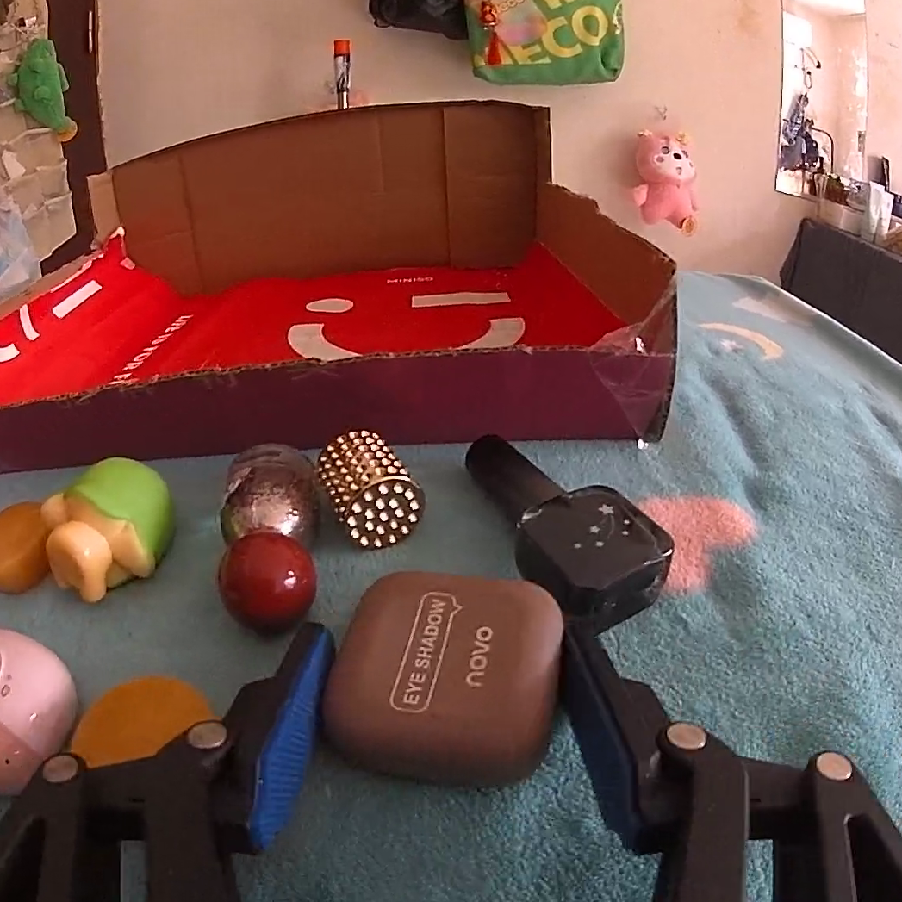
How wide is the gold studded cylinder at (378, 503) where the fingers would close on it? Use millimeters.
Approximately 23 mm

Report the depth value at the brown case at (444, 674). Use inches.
Approximately 4.0 in

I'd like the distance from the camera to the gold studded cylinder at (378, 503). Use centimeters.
Approximately 15.0 cm

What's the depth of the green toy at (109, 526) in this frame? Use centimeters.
Approximately 13.2 cm

